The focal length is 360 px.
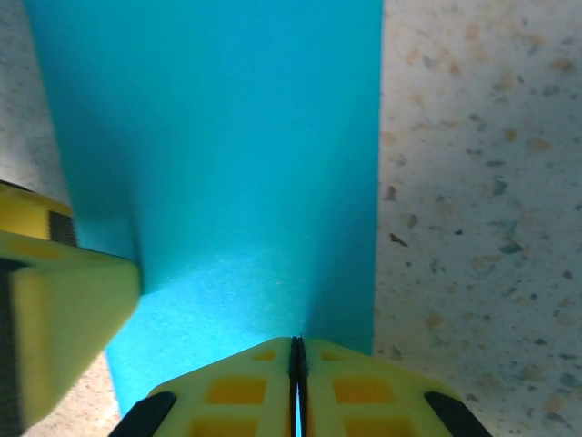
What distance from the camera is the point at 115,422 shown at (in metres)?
0.18

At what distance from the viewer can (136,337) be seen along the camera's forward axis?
0.13 meters

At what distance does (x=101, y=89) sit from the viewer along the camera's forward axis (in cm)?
10.9

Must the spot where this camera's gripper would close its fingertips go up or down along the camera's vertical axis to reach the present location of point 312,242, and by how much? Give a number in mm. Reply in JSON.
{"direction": "up", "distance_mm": 30}

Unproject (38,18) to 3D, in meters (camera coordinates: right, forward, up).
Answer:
(-0.082, 0.114, 0.066)

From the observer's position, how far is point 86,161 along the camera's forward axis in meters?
0.12

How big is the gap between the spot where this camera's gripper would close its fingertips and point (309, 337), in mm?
5

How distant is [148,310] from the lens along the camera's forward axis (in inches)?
4.75

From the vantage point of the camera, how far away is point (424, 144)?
2.69 inches

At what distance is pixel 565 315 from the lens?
6.4cm

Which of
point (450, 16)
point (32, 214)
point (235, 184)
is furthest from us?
point (32, 214)

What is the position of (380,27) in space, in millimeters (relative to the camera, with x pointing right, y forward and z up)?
(17, 66, 36)

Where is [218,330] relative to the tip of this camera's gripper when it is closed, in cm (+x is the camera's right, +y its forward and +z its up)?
(-2.4, 1.5, 0.2)

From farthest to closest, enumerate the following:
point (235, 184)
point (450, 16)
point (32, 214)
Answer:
point (32, 214), point (235, 184), point (450, 16)

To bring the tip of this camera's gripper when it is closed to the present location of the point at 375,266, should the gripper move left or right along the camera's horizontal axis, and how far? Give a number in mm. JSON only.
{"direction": "right", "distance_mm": 17}

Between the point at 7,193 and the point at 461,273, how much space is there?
0.14 meters

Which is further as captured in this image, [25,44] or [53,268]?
[25,44]

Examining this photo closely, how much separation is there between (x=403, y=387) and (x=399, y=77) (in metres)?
0.06

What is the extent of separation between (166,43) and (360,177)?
0.06m

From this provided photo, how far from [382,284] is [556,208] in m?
0.04

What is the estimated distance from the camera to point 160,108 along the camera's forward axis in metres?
0.10

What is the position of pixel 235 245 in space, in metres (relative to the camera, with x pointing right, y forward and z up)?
(-0.015, 0.097, -0.006)

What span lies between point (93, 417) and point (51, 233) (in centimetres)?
12.3

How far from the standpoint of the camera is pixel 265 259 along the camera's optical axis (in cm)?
9.4

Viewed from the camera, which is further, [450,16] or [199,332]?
[199,332]

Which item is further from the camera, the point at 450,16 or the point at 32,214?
the point at 32,214

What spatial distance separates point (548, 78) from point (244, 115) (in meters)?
0.06
